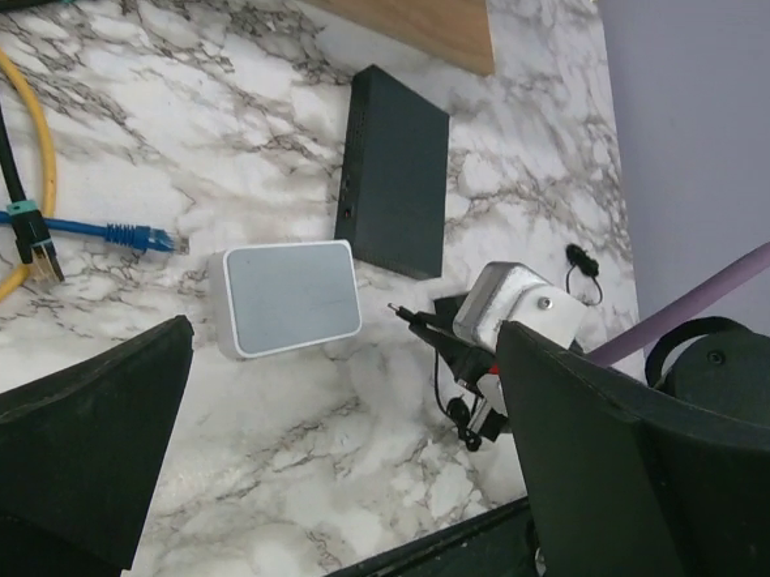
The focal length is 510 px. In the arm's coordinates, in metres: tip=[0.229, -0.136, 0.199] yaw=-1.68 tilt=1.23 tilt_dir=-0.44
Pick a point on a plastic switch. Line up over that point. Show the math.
Plastic switch: pixel (290, 298)
Where the gripper would land: (132, 360)
Error right in the image ≈ 0.090 m
Error up in the image ≈ 0.042 m
Image right, in the arm's axes = (cos(yaw), sin(yaw)) = (cos(-1.68), sin(-1.68)) = (-0.109, -0.994)
Image up, in the arm's axes = (-sin(yaw), cos(yaw)) = (0.994, -0.109)
Move = error right × image right + error up × image up = 0.090 × (-0.109, -0.994) + 0.042 × (0.994, -0.109) = (0.032, -0.094) m
New position = tip + move = (0.229, -0.136) + (0.032, -0.094) = (0.261, -0.230) m
Distance to move = √(0.032² + (-0.094)²) = 0.099 m
Already lined up (within 0.02 m)? 0.099 ≥ 0.02, so no
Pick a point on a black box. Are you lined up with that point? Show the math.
Black box: pixel (394, 172)
Where the gripper would land: (132, 360)
Error right in the image ≈ 0.181 m
Error up in the image ≈ 0.154 m
Image right, in the arm's axes = (cos(yaw), sin(yaw)) = (cos(-1.68), sin(-1.68)) = (-0.109, -0.994)
Image up, in the arm's axes = (-sin(yaw), cos(yaw)) = (0.994, -0.109)
Move = error right × image right + error up × image up = 0.181 × (-0.109, -0.994) + 0.154 × (0.994, -0.109) = (0.133, -0.197) m
New position = tip + move = (0.229, -0.136) + (0.133, -0.197) = (0.362, -0.333) m
Distance to move = √(0.133² + (-0.197)²) = 0.238 m
Lined up (within 0.02 m)? 0.238 ≥ 0.02, so no
